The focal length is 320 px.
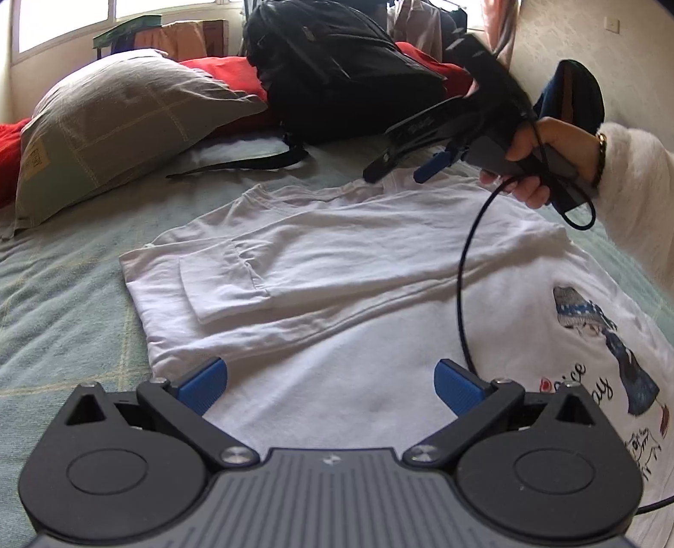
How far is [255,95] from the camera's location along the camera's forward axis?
472 millimetres

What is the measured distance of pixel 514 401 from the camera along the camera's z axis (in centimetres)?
7.5

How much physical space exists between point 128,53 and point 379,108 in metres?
0.645

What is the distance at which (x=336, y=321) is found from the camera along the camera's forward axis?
0.678 feet

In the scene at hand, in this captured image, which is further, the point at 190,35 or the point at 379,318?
the point at 190,35

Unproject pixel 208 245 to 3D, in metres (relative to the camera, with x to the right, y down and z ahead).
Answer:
(-0.115, -0.026, 0.272)

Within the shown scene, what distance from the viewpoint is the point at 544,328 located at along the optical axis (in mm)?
214

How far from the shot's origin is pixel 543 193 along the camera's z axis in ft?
0.782

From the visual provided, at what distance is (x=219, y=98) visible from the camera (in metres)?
0.431

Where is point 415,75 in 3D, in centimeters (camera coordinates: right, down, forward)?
(14.1, -35.5, 48.1)

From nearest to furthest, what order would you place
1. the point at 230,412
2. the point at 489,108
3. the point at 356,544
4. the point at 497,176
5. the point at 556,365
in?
the point at 356,544, the point at 230,412, the point at 556,365, the point at 489,108, the point at 497,176

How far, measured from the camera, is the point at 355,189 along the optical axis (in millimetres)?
370

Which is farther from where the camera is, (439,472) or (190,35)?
(190,35)

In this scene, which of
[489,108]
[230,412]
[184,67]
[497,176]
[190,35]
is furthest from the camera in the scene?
[190,35]

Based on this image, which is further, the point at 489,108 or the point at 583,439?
the point at 489,108

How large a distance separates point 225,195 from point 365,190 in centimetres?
16.6

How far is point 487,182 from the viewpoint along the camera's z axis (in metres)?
0.274

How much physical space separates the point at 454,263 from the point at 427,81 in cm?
43.6

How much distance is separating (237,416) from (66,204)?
1.383 ft

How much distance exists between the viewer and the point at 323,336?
7.79 inches

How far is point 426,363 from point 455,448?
13.3 cm

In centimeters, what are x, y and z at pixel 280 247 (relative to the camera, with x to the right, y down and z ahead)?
(-4.8, -2.2, 26.7)

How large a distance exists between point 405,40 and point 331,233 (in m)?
1.920
